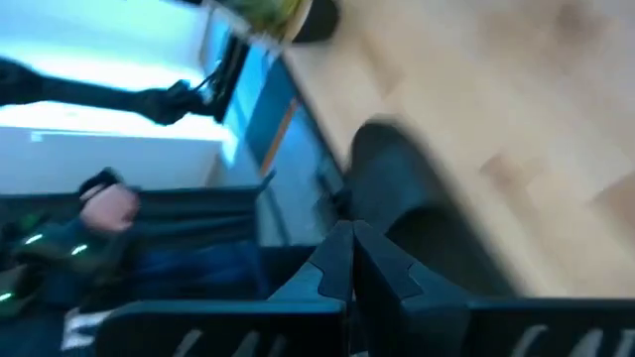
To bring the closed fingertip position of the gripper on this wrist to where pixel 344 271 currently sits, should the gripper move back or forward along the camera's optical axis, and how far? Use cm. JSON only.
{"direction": "back", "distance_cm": 4.0}

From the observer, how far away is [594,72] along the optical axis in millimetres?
209

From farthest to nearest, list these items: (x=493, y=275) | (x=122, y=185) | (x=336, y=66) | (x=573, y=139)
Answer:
(x=122, y=185)
(x=336, y=66)
(x=493, y=275)
(x=573, y=139)

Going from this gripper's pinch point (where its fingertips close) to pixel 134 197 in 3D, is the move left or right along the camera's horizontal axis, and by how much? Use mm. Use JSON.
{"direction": "left", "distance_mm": 357}

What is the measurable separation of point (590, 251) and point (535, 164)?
0.068 metres

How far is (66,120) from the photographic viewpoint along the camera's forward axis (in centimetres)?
250.4

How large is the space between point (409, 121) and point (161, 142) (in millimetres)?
3046

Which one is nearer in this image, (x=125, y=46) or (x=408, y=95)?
(x=408, y=95)

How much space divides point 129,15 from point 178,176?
1433 mm

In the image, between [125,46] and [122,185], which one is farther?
[125,46]

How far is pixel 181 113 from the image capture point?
2.220 feet

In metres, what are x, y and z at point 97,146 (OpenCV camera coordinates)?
(-1.894, -0.279, 2.678)

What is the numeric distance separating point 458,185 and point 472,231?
0.041 m

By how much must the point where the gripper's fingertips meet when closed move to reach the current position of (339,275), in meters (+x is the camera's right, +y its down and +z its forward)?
(-0.007, 0.002, -0.042)

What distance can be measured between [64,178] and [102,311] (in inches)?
114.34

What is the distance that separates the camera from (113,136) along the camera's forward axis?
271.5 centimetres

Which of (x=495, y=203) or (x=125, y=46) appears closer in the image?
(x=495, y=203)

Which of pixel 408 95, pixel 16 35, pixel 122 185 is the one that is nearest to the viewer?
pixel 408 95

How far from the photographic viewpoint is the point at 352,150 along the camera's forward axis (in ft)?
1.205

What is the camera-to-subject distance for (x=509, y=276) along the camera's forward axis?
0.827 ft

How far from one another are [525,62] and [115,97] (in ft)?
2.227

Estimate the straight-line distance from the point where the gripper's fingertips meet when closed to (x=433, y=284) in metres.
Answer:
0.047

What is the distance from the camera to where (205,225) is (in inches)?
90.12

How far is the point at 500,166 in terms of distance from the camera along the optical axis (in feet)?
0.844

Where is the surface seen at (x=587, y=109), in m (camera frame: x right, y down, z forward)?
(0.178, -0.047, 0.212)

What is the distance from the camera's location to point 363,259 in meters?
0.084

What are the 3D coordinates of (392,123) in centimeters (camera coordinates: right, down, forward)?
(7.5, -6.0, 34.4)
